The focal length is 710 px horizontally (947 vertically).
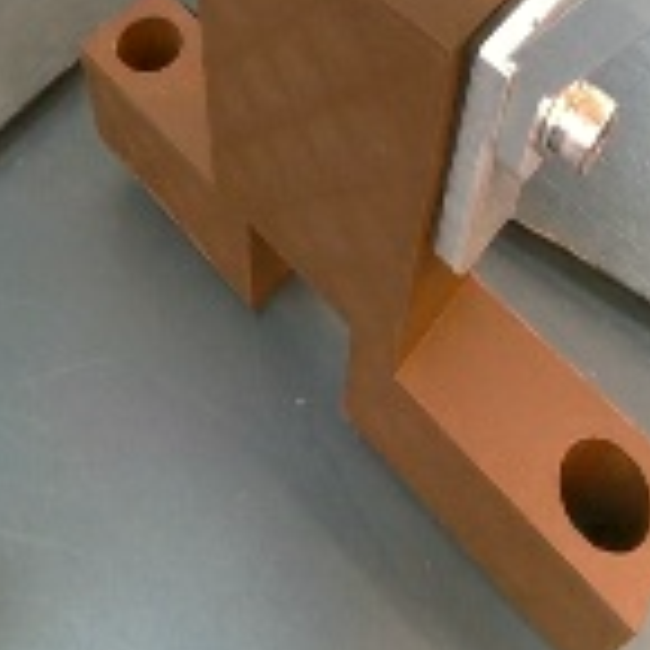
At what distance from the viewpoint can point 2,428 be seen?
18.9 cm

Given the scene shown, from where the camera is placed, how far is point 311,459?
18.8 centimetres

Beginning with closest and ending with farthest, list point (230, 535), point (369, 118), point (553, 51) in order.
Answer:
point (553, 51)
point (369, 118)
point (230, 535)

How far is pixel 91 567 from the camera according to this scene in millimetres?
173

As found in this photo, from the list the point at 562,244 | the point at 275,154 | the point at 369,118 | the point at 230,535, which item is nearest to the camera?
the point at 369,118

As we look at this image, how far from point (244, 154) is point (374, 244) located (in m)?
0.039

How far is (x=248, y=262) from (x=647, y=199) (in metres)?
0.115

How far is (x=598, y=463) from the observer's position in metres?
0.176

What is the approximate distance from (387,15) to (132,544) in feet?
0.381

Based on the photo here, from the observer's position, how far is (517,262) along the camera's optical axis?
22.1 centimetres

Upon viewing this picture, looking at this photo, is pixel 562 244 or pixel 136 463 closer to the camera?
pixel 136 463

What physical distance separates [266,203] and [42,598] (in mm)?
89

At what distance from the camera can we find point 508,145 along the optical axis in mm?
118

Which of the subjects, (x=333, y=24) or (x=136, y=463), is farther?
(x=136, y=463)

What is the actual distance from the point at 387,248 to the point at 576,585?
0.224 ft

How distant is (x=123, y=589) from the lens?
17.1cm

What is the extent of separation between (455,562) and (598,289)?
0.082 meters

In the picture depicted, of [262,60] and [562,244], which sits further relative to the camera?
[562,244]

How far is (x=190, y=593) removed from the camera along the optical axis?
0.171m

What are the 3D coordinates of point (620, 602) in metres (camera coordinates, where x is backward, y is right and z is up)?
(-0.151, 0.061, -0.043)

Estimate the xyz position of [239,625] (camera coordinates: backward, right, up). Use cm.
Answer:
(-16.8, -2.0, -5.2)

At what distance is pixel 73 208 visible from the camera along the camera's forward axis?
0.744ft

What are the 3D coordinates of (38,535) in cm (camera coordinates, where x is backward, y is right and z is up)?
(-17.6, -7.2, -3.9)
